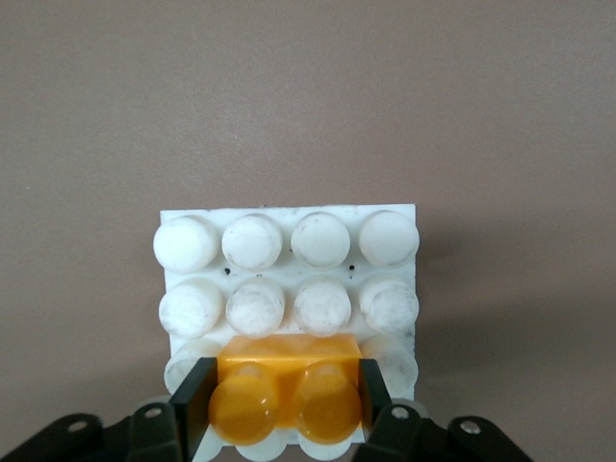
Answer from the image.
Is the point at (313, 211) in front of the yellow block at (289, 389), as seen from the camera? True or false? False
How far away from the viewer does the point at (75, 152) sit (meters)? 0.185
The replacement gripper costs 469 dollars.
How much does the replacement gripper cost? The replacement gripper costs 469 dollars.
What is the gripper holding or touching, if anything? The gripper is holding an orange-yellow toy brick between its black fingers.
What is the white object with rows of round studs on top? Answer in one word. Block
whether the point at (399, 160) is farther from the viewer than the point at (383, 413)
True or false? True
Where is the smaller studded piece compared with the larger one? Above the larger one's near edge
